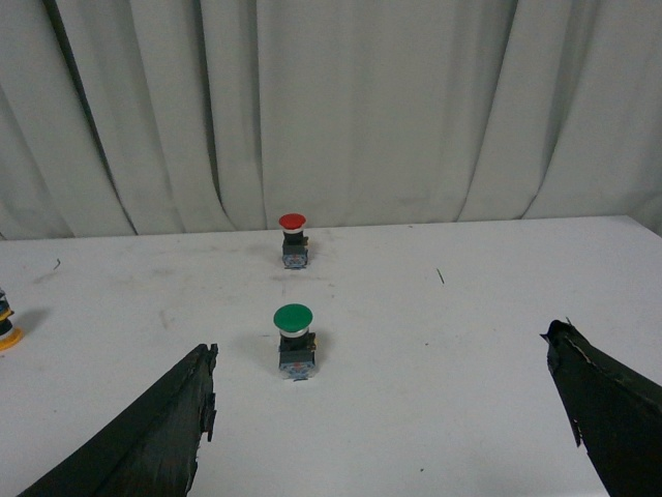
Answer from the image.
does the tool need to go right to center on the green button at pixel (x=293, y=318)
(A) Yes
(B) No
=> (B) No
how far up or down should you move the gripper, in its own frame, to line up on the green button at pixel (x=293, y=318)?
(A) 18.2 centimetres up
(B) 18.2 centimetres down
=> (B) 18.2 centimetres down
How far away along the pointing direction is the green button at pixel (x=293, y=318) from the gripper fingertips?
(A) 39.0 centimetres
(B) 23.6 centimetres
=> (B) 23.6 centimetres
